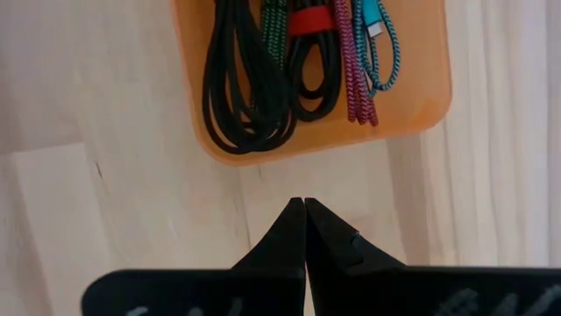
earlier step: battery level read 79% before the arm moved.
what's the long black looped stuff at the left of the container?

a bundled black cable

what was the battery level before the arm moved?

79%

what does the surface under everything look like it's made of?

it looks like light-coloured wood, or something with a wood-look finish.

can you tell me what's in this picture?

an orange container holding several bundled cables sits on a pale wood-look surface, with a dark gripper at the bottom of the view.

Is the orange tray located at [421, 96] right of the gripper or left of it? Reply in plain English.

From what I can see, right.

